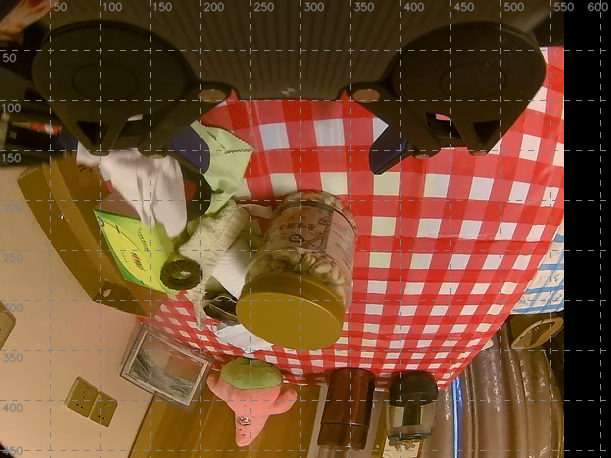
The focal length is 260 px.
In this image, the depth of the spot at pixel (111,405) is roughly 48cm.
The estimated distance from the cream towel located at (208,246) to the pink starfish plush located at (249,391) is 42cm.
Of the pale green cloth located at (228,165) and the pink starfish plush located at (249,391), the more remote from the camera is the pink starfish plush.
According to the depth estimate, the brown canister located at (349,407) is 47cm from the camera.
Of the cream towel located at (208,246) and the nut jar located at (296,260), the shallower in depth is the nut jar.
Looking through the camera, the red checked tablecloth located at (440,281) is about 32cm away.
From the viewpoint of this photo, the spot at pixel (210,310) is 31cm away.
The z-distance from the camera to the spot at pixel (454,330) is 38cm.
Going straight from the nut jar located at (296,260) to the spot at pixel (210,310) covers 16cm.
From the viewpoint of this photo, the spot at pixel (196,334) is 58cm away.
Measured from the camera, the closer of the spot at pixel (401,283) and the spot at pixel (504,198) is the spot at pixel (504,198).
